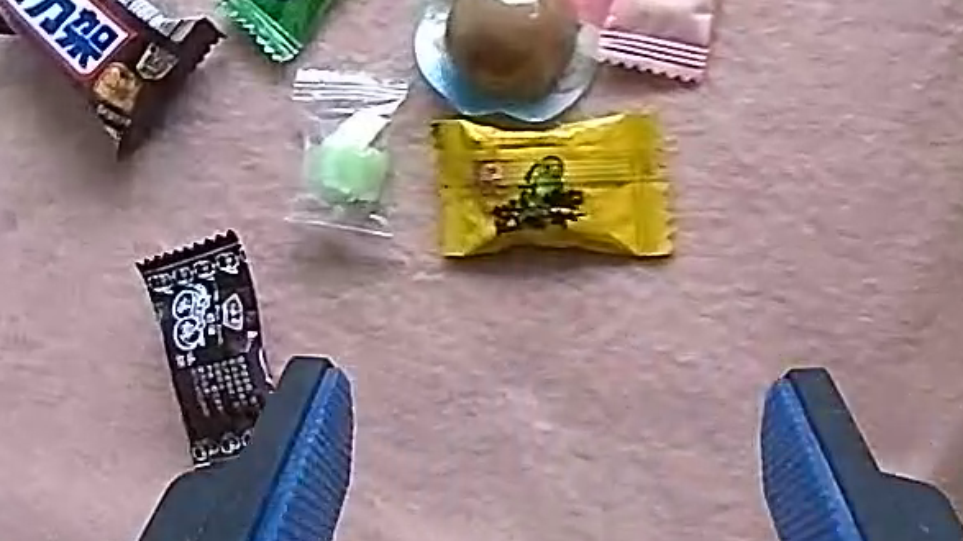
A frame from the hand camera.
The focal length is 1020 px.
(1) If you packed items into a bag while scanning the picture left to right, would the yellow packet at (573,186) go in after the dark green packet at (281,0)?
Solution: yes
(2) Were the wrist camera rolled upside down about its lens axis, would the yellow packet at (573,186) show up to the right or left of the dark green packet at (281,0)?
Solution: left
(3) Turn the image upside down: which of the yellow packet at (573,186) or the dark green packet at (281,0) would now appear higher?
Solution: the yellow packet
